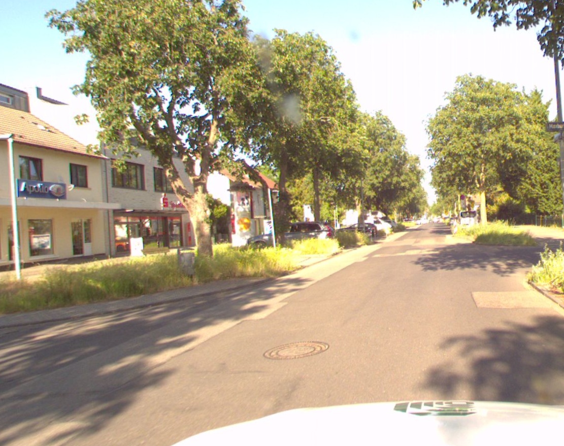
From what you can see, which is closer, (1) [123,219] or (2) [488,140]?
(2) [488,140]

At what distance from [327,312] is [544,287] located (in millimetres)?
4424

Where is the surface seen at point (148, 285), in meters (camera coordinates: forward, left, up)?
(13.95, 3.03, -1.55)

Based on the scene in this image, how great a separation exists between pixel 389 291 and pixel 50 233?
24.5 m

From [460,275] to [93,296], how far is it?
8.79 metres

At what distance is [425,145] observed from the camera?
36396 millimetres

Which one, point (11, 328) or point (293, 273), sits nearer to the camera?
point (11, 328)

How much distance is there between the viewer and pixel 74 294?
1339cm

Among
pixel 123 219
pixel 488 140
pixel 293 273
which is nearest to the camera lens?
pixel 293 273

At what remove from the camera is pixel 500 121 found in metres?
31.2

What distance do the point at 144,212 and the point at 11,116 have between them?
883 centimetres

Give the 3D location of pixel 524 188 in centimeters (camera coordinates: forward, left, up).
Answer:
(4039, -2176, 304)

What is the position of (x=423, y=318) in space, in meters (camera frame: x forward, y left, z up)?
(7.14, -2.15, -1.43)

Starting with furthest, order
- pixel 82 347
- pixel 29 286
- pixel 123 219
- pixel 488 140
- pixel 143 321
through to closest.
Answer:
pixel 123 219 → pixel 488 140 → pixel 29 286 → pixel 143 321 → pixel 82 347

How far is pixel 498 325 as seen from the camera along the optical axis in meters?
6.33

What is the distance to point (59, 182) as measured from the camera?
30.7 meters

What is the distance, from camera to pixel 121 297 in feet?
44.2

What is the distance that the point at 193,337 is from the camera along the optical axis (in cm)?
775

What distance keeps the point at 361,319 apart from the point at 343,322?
0.28 meters

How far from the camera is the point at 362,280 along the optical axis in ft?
41.3

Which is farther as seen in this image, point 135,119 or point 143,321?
point 135,119

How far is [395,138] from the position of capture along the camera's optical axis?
4975 cm

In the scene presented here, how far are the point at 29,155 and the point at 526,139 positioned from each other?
28548 mm
